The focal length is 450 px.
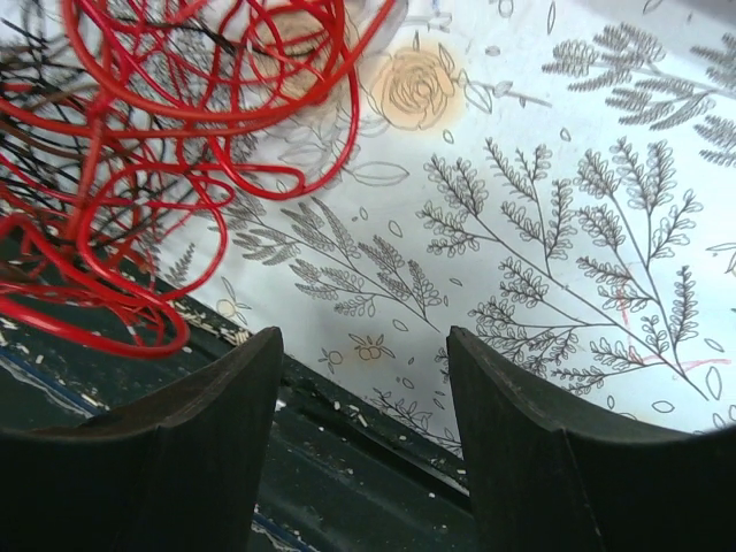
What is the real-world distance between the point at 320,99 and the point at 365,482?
0.16 m

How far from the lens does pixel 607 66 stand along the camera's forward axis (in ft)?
0.45

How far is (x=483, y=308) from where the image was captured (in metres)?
0.16

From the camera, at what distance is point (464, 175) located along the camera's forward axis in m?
0.16

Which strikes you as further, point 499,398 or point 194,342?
point 194,342

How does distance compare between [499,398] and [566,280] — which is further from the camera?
[566,280]

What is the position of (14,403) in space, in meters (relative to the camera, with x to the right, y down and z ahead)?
(-0.190, 0.066, 0.240)

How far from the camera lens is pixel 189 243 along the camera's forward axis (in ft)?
0.63

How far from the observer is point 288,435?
0.20 meters

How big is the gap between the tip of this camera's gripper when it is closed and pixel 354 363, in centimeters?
3.6

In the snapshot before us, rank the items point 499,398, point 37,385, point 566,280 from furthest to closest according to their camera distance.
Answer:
point 37,385
point 566,280
point 499,398

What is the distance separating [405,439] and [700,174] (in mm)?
141

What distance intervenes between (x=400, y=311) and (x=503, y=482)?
88 millimetres

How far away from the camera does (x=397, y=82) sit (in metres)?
0.16

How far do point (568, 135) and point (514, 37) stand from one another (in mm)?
36

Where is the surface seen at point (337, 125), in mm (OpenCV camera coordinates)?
(-11, -57, 164)

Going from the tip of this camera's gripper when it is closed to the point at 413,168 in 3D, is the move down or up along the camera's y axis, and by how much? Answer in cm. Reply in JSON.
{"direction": "up", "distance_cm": 5.9}

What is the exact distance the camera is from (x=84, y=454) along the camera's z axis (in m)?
0.05

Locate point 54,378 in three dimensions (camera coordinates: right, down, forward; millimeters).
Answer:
(-163, 51, 232)

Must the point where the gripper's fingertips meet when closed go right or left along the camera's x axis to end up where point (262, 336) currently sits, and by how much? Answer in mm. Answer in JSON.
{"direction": "left", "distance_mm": 30}

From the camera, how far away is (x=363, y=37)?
154 millimetres

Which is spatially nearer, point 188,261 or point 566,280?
point 566,280

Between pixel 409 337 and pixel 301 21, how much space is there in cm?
12.2

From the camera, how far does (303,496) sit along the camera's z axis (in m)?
0.21

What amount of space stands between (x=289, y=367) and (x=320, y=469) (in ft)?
0.16

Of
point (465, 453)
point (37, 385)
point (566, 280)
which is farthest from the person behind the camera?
point (37, 385)

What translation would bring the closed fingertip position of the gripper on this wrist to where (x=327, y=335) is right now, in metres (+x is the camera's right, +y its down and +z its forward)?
(-0.015, 0.003, 0.033)
